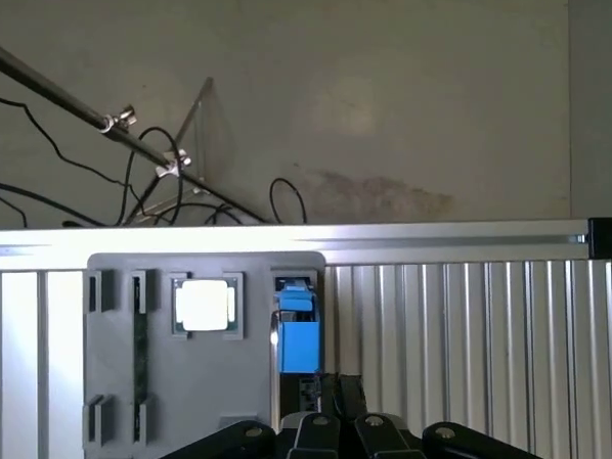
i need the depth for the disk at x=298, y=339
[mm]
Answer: The depth is 202 millimetres.
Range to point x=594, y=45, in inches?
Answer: Its depth is about 46.6 inches.
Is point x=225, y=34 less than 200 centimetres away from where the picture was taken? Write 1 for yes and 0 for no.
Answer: 1
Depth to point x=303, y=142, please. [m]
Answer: 1.216 metres from the camera.
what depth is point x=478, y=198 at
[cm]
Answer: About 123.5 centimetres from the camera.
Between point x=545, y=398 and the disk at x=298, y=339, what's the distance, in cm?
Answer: Looks like 29.9 centimetres.
